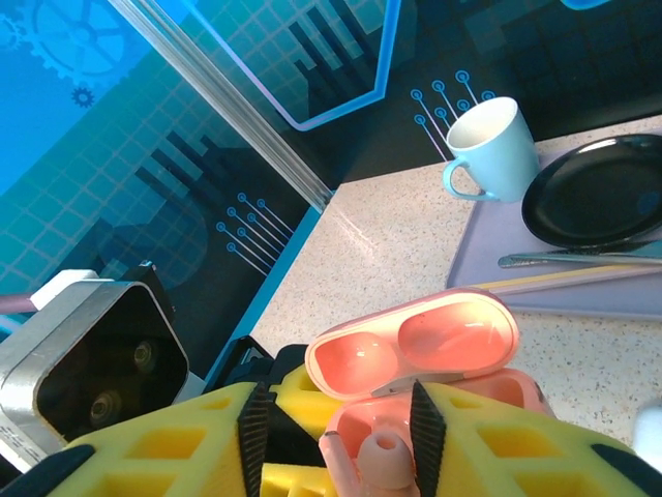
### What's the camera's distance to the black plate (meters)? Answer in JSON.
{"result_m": 0.409}

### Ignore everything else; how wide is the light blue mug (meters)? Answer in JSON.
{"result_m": 0.099}

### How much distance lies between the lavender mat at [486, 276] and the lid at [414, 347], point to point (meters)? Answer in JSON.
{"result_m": 0.372}

